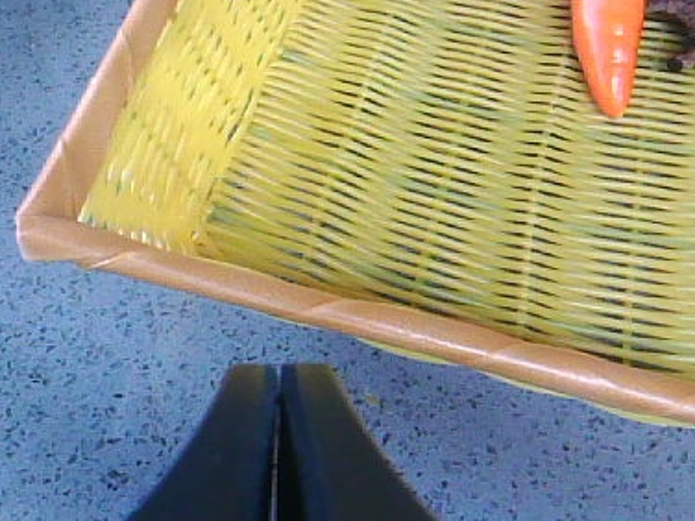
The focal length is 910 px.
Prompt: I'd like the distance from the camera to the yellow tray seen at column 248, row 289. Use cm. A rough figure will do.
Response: about 23 cm

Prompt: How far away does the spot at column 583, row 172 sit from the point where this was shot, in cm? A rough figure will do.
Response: about 33 cm

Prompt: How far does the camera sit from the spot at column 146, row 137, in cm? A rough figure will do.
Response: about 28 cm

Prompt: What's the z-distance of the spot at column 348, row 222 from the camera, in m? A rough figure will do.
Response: about 0.31 m

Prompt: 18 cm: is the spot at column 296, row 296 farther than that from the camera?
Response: yep

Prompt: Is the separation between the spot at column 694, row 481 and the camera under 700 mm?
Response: yep

